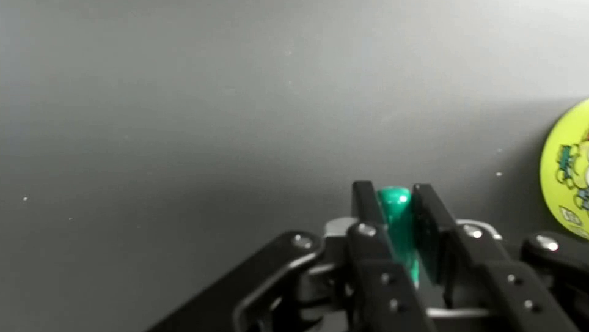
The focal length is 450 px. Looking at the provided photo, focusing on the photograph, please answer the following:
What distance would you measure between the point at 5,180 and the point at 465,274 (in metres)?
0.203

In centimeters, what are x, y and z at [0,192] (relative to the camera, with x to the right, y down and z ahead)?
(-13.4, 1.2, 21.2)

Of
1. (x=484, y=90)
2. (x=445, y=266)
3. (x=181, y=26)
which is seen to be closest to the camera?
(x=445, y=266)

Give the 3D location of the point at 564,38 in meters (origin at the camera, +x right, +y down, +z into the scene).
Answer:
(0.147, -0.069, 0.236)

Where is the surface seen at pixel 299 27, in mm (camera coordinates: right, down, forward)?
(2, -68, 219)

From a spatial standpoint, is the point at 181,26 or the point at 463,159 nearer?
the point at 181,26

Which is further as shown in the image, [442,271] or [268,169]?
[268,169]

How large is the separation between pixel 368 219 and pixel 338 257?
0.067 feet

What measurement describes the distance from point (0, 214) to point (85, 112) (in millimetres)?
61

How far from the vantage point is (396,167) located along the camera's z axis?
23.3 centimetres

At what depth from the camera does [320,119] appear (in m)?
0.226

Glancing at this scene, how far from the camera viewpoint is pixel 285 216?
22.9 cm

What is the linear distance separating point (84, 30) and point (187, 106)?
0.056 meters

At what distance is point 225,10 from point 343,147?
8.8 centimetres

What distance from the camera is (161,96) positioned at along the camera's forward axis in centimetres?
21.6

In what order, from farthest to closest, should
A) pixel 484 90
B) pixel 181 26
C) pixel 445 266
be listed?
pixel 484 90 → pixel 181 26 → pixel 445 266

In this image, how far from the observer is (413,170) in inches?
9.23

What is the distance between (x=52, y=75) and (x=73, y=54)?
0.013m

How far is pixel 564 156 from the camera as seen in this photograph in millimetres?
225

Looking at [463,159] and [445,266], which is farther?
[463,159]

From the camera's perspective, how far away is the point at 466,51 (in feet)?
0.757

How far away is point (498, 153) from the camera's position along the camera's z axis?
0.239 m

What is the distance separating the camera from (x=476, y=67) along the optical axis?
23.2cm
